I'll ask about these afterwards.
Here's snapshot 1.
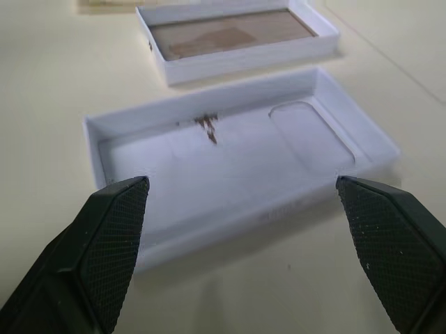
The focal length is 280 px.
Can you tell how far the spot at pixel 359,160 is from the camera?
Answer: About 20.1 centimeters from the camera.
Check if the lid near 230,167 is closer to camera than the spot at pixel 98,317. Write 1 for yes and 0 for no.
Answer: 0
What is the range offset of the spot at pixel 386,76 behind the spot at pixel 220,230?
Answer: Around 11.0 centimeters, I think.
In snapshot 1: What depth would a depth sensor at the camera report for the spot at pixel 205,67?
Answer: 23.9 centimeters or so.
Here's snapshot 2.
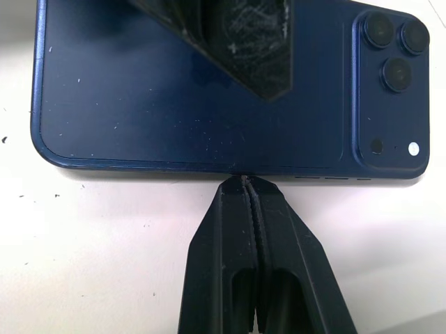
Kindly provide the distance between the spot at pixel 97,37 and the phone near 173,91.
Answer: The distance is about 2.8 centimeters.
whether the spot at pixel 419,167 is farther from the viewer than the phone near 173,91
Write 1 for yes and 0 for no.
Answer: 1
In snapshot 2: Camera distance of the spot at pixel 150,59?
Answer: I'd estimate 8.8 centimeters.
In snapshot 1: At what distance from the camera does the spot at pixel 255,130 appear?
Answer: 21.3 centimeters.
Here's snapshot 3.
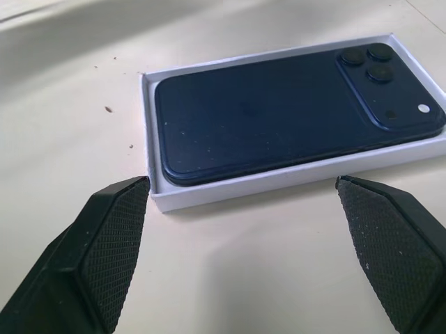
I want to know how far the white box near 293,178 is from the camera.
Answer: About 14.4 centimeters from the camera.
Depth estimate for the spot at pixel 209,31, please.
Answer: Estimated at 23.6 centimeters.
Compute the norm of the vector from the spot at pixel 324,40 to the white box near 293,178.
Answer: Somewhere around 14.2 centimeters.
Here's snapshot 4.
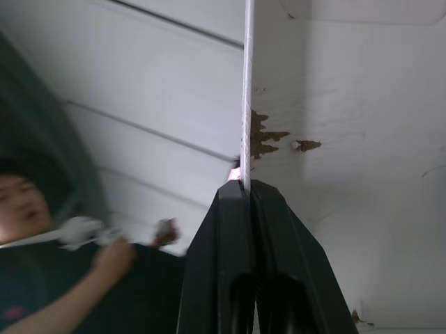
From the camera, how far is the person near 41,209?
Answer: Somewhere near 86.0 centimeters.
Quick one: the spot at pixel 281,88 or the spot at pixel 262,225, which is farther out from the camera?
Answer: Farther: the spot at pixel 281,88
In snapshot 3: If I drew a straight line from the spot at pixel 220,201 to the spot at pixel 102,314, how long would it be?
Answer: Around 9.4 centimeters.
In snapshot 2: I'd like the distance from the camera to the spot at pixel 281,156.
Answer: It's roughly 9.7 centimeters from the lens.
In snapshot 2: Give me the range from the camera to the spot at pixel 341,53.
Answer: Around 11.1 centimeters.
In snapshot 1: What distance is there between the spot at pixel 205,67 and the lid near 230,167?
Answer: roughly 10.1 centimeters
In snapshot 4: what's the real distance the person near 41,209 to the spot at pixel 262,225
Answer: Approximately 98.3 centimeters.
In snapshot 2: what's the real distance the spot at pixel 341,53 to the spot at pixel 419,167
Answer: The distance is about 5.8 centimeters.
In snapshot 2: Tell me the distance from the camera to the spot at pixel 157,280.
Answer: I'd estimate 9.8 centimeters.
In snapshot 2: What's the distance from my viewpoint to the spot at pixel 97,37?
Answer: It's 8.5 centimeters away.
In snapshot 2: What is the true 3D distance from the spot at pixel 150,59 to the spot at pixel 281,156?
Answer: They're about 5.4 centimeters apart.
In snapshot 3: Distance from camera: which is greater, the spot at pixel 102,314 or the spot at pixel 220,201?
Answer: The spot at pixel 220,201 is farther.
